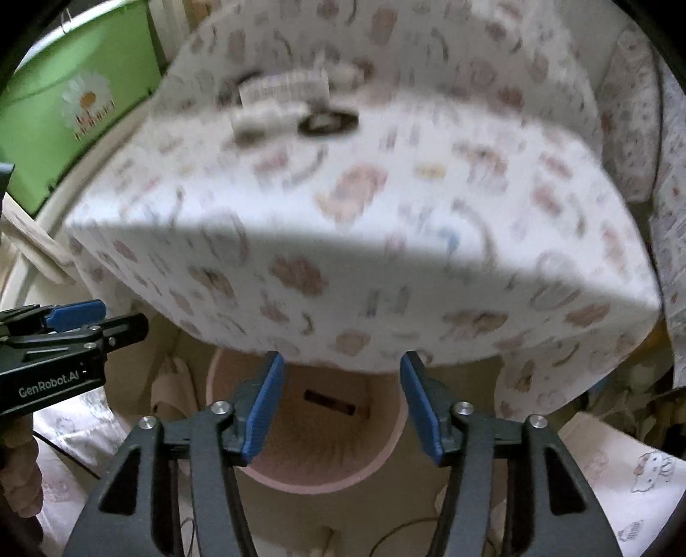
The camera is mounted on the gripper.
* **larger camera distance the dark strip at x=329, y=402 or the pink bin at x=300, y=471:** The dark strip.
* **the point at x=308, y=512 depth (from camera):** 365 millimetres.
* **measured depth of the point at x=335, y=304:** 148 millimetres.
